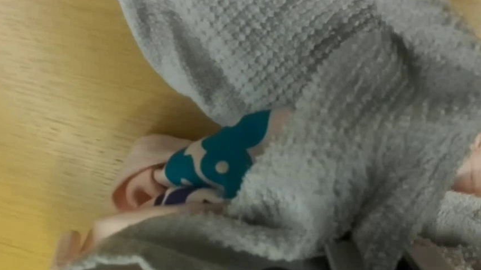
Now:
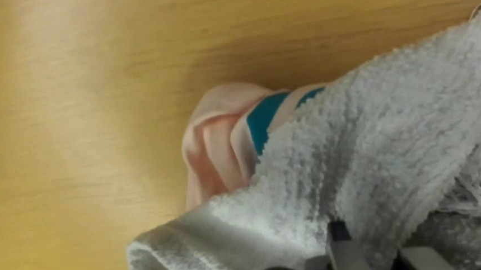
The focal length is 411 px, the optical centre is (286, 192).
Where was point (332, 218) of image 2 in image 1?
moved
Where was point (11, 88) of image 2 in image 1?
out of view
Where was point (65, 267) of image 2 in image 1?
out of view
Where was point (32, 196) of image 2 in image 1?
out of view
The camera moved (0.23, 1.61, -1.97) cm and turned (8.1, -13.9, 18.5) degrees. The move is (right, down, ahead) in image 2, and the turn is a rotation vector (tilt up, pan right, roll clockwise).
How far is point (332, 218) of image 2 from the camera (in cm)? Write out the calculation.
Match in image 1: it moved, so can't triangulate
Estimated depth: about 14.6 cm
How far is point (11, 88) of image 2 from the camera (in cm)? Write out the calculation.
Match in image 1: out of view, so can't triangulate
Estimated depth: about 25.7 cm
